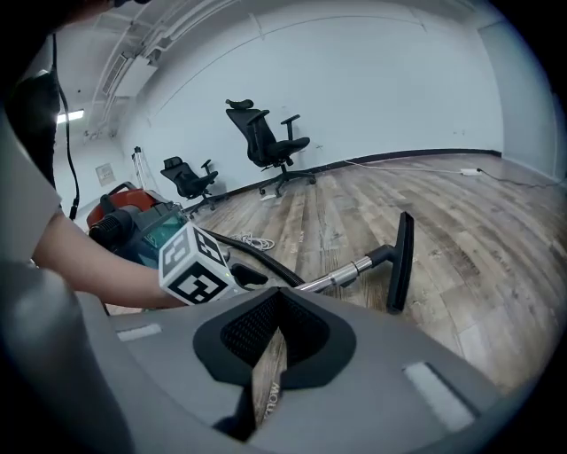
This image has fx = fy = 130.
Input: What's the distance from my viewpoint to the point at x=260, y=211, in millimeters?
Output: About 1065 millimeters
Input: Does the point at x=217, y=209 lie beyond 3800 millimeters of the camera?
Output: Nope
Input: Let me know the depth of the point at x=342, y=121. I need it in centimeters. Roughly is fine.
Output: About 133 centimeters
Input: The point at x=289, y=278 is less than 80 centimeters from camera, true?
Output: Yep
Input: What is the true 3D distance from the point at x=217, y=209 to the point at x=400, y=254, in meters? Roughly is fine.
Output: About 1.82 meters
